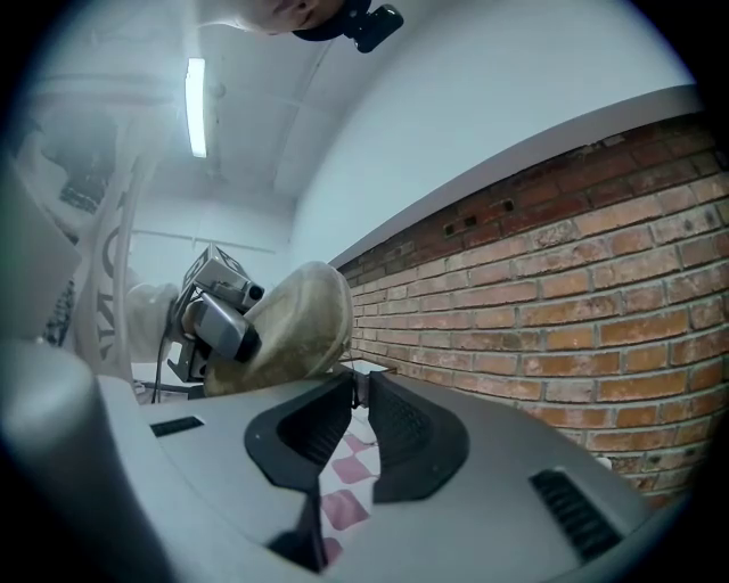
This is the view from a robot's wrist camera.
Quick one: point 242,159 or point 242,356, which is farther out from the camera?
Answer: Point 242,159.
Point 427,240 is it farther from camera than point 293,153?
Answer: No.
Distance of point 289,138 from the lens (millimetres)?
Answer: 1541 mm.
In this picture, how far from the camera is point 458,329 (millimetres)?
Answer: 457 mm.
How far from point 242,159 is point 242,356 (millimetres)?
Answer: 2983 mm.
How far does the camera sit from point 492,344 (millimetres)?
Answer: 369 mm.
